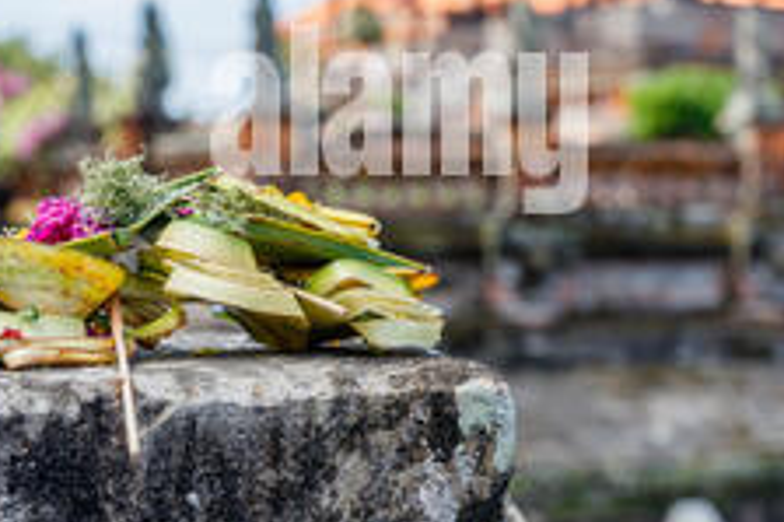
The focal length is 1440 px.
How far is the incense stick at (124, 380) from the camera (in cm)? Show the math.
Edge pixels: (115, 301), (135, 458)
True span: about 19.6 cm
Span in the image = sqrt((135 - 115)^2 + (458 - 301)^2) = 158 px
Distance from the camera = focal length * true span / span in the image = 1440 * 19.6 / 158 = 178.6 cm
